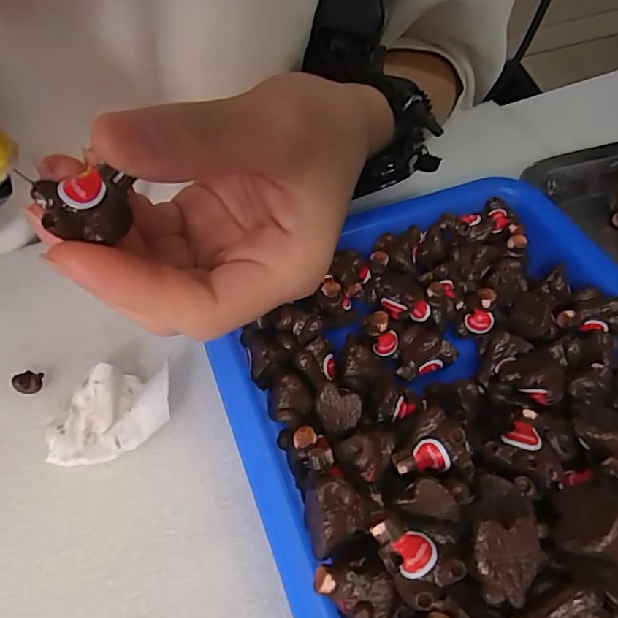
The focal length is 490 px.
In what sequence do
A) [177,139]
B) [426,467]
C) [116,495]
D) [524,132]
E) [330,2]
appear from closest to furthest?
1. [177,139]
2. [426,467]
3. [116,495]
4. [330,2]
5. [524,132]

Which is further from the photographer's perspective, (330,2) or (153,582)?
(330,2)

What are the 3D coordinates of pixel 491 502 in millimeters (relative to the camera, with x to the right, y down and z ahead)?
(55, 58, 146)

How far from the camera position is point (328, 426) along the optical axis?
0.580 ft

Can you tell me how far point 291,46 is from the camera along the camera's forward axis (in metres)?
0.200

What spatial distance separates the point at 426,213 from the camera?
0.251 meters

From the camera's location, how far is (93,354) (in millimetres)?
213

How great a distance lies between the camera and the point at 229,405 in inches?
6.78

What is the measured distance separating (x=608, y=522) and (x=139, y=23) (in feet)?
0.701

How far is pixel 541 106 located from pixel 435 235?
6.72 inches

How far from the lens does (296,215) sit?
0.149 metres

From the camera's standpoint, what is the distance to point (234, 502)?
178 millimetres

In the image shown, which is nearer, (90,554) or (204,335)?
(204,335)

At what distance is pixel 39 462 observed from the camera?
7.31 inches

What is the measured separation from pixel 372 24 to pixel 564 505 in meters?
0.194

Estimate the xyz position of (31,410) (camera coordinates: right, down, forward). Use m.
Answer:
(-0.113, 0.042, 0.198)

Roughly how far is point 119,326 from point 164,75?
0.108m

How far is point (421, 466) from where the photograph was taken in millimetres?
155

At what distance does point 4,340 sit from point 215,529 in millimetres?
130

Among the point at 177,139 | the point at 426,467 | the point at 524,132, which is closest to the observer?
the point at 177,139

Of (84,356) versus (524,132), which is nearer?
(84,356)

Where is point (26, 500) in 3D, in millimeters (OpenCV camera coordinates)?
(-103, 70, 178)

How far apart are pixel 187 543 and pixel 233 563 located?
0.018 meters
